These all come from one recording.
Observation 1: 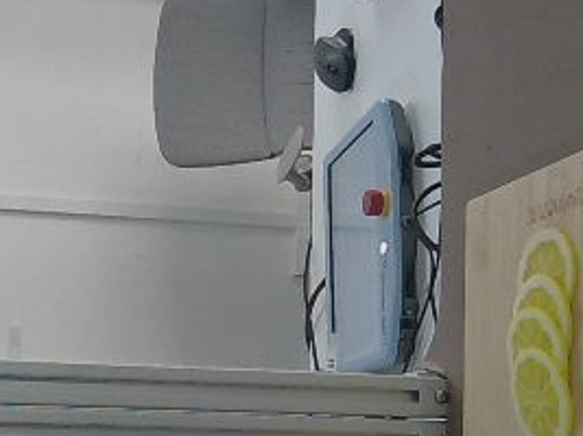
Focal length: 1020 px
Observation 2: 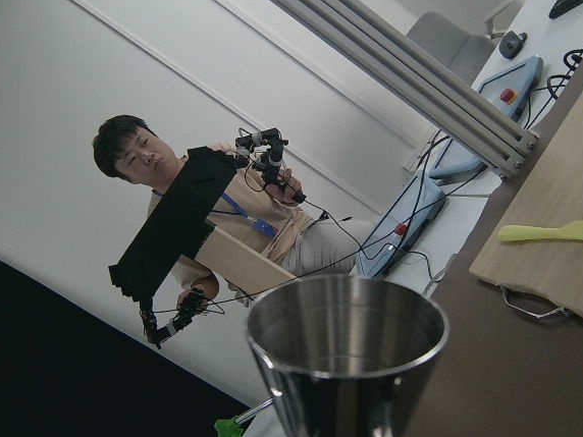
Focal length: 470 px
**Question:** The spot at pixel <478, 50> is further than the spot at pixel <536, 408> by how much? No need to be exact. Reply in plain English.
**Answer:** Around 6 feet, I think.

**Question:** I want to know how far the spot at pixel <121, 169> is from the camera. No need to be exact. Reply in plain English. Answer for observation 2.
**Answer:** It's 6 feet away.

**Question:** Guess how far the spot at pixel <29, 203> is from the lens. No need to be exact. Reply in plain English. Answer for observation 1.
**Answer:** I'd say 9 feet.

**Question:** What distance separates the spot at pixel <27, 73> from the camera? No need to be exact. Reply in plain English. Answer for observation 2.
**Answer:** I'd estimate 8 feet.

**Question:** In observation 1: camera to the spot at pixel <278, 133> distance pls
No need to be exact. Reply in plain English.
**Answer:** The spot at pixel <278, 133> sits about 8 feet away.

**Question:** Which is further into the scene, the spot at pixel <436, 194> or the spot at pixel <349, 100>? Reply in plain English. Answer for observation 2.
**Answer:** The spot at pixel <349, 100> is more distant.

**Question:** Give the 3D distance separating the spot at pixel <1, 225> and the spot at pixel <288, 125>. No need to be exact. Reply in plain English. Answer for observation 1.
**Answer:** Looks like 3 feet.

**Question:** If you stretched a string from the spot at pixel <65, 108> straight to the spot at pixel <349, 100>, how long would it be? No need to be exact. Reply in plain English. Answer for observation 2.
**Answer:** It comes to 5 feet.

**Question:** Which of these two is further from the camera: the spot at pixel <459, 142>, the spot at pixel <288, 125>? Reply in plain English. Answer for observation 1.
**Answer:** the spot at pixel <288, 125>

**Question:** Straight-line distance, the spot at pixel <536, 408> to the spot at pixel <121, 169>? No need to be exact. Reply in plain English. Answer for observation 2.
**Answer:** Looks like 5 feet.

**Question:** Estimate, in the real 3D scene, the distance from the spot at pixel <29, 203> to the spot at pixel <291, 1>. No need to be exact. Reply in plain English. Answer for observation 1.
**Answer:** The distance is about 3 feet.

